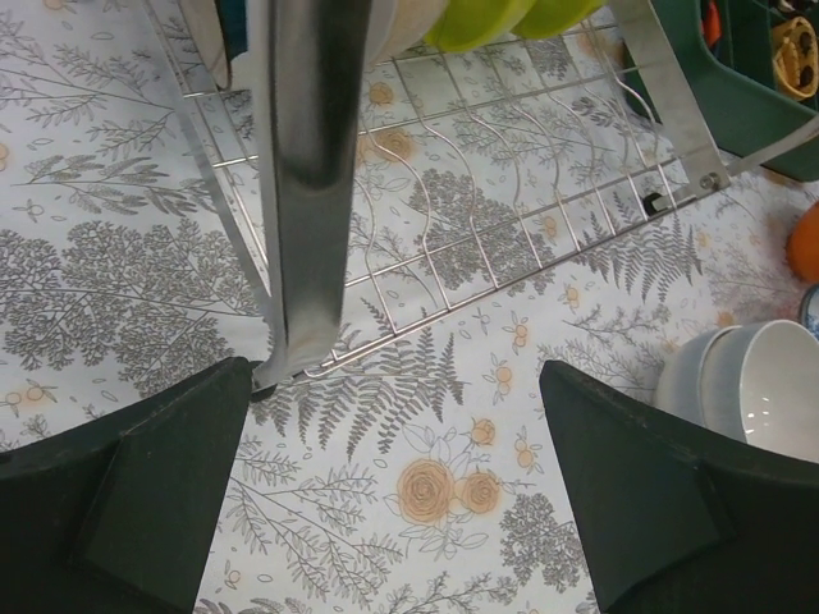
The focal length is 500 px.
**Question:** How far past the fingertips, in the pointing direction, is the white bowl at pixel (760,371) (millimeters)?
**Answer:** 129 millimeters

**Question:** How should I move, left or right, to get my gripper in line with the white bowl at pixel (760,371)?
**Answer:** right

